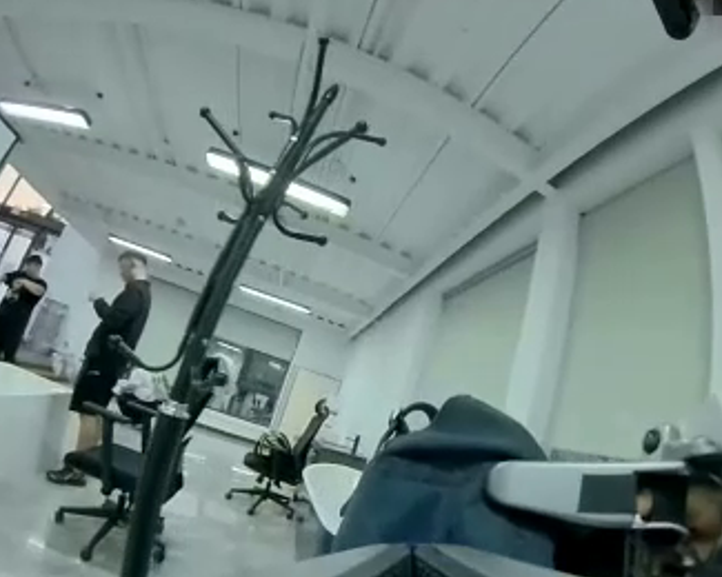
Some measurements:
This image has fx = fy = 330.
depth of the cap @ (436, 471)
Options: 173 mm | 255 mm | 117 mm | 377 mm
173 mm
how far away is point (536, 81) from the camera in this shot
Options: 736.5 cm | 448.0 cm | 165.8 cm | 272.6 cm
165.8 cm
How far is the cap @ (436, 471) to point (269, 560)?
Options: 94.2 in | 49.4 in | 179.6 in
94.2 in
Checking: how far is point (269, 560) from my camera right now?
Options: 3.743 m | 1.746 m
1.746 m
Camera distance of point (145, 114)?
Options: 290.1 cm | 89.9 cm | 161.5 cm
290.1 cm
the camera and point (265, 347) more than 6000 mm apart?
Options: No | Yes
No
